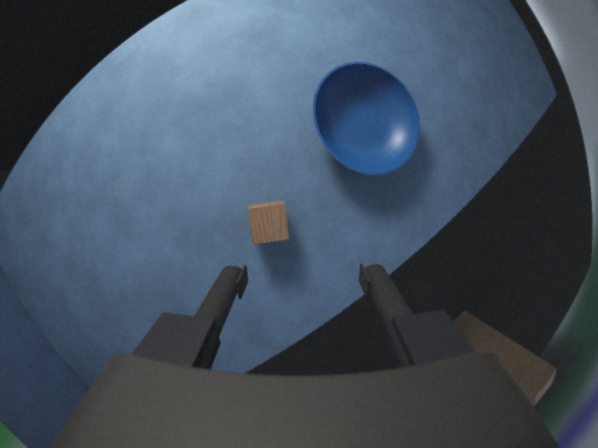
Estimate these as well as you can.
What's the distance to the bowl near (366, 118) from the camera position? (Unit: cm) 30.8 cm
distance from camera to the cube near (268, 222)? (Unit: cm) 27.0 cm
closer to camera: the spot at (132, 249) or the spot at (428, 121)? The spot at (132, 249)
Estimate the true distance between the bowl near (366, 118) and the spot at (428, 121). (Unit: cm) 11.2 cm
How far away from the viewer does the spot at (329, 141) sit? (Unit: cm) 29.3 cm
Okay, how far behind the spot at (157, 30) does the spot at (401, 44) sit? (Unit: cm) 6.4 cm
